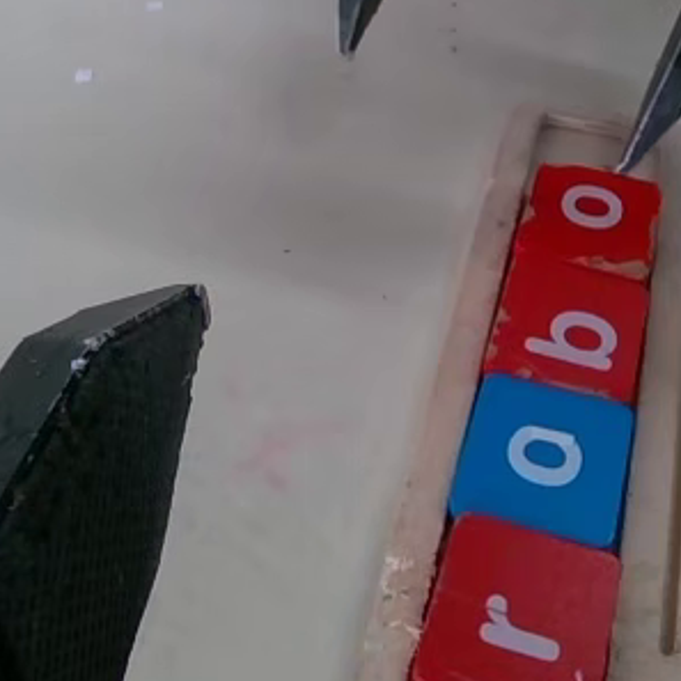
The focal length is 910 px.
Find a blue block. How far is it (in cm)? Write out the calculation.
Pixel: (546, 450)
Opposite edges: (463, 442), (627, 477)
Size in the image = sqrt((627 - 463)^2 + (477 - 442)^2) = 168 px
Actual size ≈ 3.2 cm
Distance = focal length * actual size / size in the image = 910 * 3.2 / 168 = 17.3 cm
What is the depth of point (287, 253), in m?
0.216
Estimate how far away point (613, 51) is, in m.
0.268
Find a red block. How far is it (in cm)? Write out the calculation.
Pixel: (517, 633)
Opposite edges: (431, 598), (606, 653)
Size in the image = sqrt((606 - 431)^2 + (653 - 598)^2) = 183 px
Actual size ≈ 3.1 cm
Distance = focal length * actual size / size in the image = 910 * 3.1 / 183 = 15.4 cm
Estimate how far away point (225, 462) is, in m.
0.182
